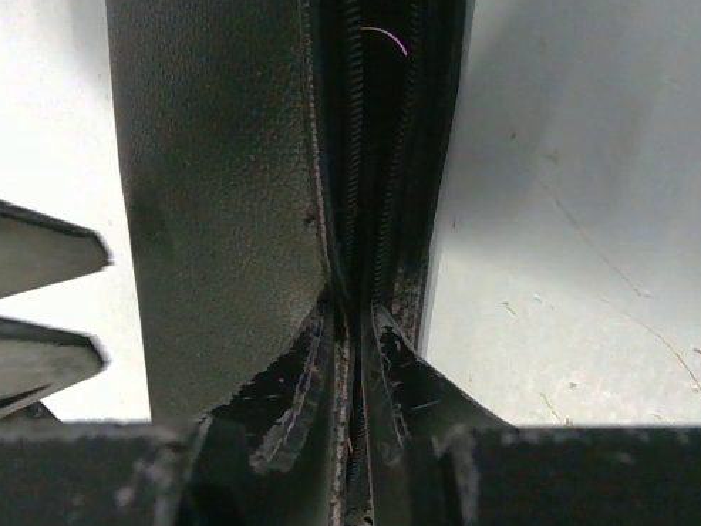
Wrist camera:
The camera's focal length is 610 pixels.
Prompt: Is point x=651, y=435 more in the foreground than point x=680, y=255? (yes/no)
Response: yes

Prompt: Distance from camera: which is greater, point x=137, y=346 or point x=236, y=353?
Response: point x=137, y=346

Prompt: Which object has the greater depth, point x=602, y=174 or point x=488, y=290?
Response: point x=488, y=290

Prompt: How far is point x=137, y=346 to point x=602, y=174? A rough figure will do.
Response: about 22 cm

